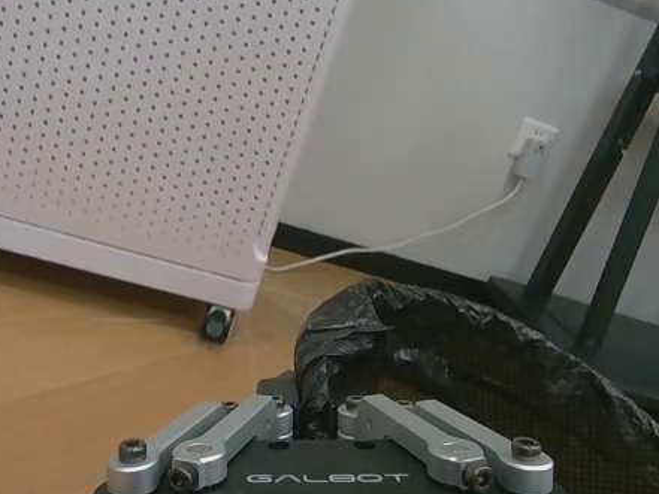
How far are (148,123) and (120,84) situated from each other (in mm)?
55

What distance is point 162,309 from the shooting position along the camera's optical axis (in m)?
0.85

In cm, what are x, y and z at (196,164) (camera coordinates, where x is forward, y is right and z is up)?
(72.7, -16.7, 10.3)

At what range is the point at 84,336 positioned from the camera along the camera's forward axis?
28.07 inches

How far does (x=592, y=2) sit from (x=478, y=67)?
25.4cm

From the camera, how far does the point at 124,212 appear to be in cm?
73.3

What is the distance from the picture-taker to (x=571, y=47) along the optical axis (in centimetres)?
124.8

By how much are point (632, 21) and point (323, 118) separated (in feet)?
2.17

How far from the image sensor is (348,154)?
1.25m

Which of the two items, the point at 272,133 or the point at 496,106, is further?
the point at 496,106

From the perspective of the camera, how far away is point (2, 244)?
71.8 centimetres

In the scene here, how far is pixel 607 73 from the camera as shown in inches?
50.44

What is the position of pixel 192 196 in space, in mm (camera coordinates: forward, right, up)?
(740, -176, 65)

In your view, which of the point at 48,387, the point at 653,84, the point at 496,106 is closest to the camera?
the point at 48,387

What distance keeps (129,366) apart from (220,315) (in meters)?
0.15

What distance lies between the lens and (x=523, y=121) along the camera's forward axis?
4.226ft

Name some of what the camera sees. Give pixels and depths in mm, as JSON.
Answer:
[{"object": "bin", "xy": [501, 388], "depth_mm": 281}]

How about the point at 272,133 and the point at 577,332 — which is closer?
the point at 272,133
